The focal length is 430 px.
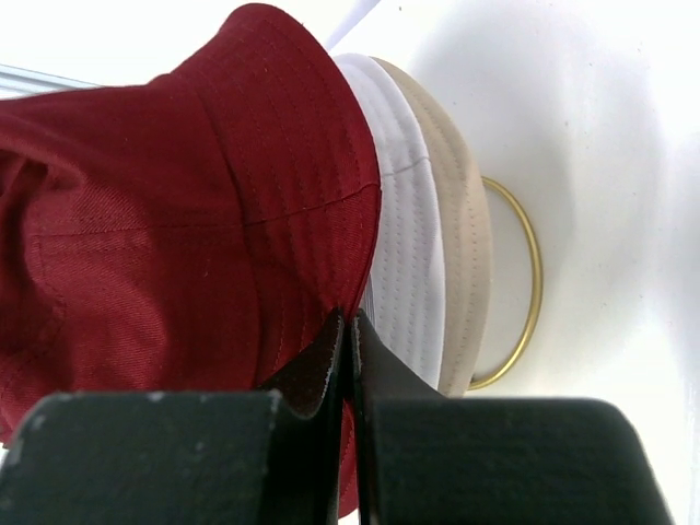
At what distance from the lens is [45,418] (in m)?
0.033

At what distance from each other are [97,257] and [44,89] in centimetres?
72.4

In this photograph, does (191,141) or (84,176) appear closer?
(84,176)

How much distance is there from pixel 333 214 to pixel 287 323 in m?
0.044

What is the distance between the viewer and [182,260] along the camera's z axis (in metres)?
0.149

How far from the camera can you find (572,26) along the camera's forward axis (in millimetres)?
243

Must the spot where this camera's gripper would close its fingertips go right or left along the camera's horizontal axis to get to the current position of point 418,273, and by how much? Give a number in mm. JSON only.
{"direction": "right", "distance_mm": 28}

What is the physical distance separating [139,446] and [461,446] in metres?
0.024

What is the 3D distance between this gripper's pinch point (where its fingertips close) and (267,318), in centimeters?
3.2

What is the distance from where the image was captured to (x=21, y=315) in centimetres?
14.5

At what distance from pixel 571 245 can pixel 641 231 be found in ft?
0.121

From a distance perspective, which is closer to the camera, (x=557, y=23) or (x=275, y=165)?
(x=275, y=165)

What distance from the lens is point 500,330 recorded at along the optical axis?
27.7 centimetres

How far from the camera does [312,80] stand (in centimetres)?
16.5

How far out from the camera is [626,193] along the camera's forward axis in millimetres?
211

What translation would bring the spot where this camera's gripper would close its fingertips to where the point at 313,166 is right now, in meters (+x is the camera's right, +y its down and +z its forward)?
(-0.013, -0.053, 0.012)

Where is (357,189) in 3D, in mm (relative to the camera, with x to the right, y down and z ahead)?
(2, -26, 155)

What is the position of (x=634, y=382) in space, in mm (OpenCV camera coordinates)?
(138, 58, 202)

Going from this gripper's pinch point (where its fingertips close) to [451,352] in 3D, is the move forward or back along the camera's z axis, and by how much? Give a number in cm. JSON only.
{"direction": "forward", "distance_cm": 2.2}

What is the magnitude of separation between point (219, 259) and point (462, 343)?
0.101m

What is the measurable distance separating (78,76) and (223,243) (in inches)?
27.80

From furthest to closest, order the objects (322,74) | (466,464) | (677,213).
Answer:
(677,213) > (322,74) > (466,464)

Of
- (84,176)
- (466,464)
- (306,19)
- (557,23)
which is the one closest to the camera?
(466,464)

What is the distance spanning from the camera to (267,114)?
0.547ft

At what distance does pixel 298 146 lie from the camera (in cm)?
16.3

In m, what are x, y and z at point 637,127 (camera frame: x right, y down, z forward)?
(0.142, -0.067, 0.208)

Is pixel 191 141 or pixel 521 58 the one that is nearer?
pixel 191 141
